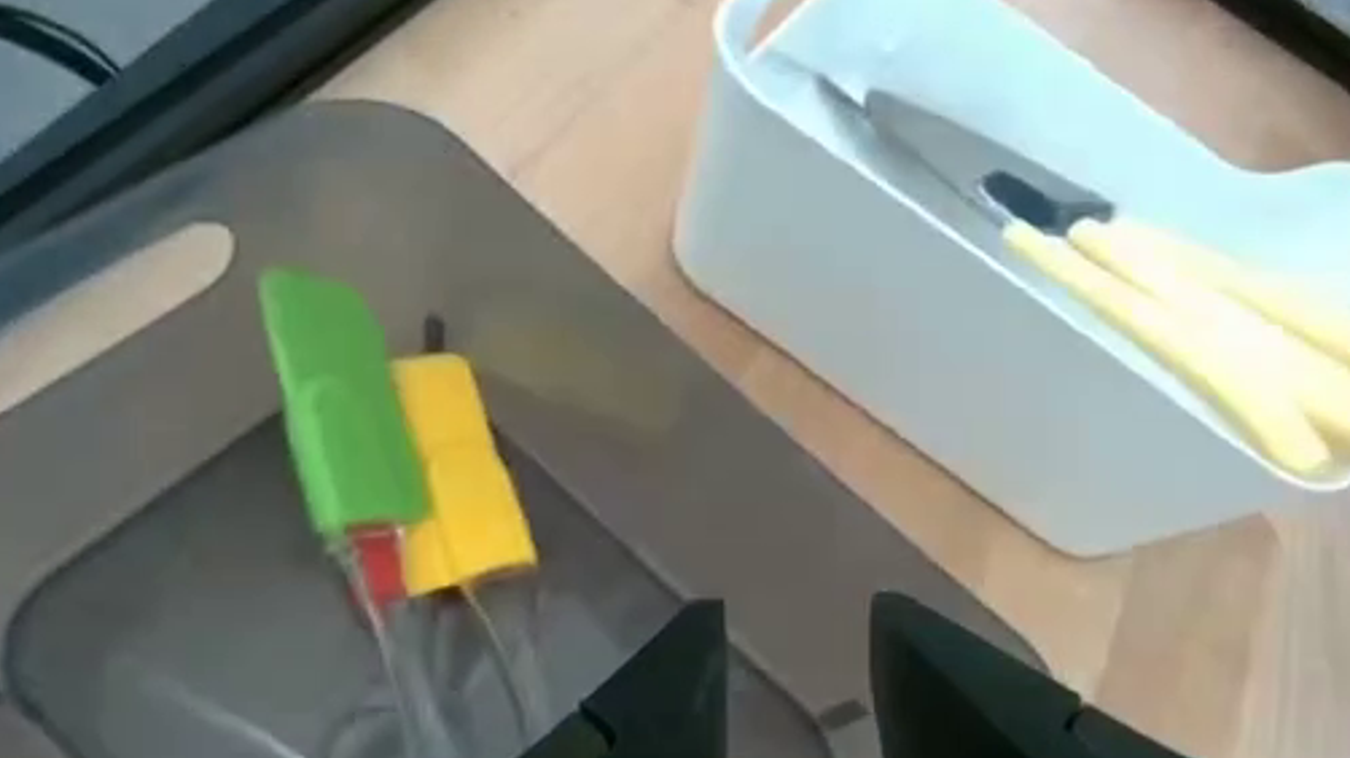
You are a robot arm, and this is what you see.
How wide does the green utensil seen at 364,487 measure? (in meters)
Roughly 0.023 meters.
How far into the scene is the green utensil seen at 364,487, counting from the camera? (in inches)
Roughly 7.6 inches.
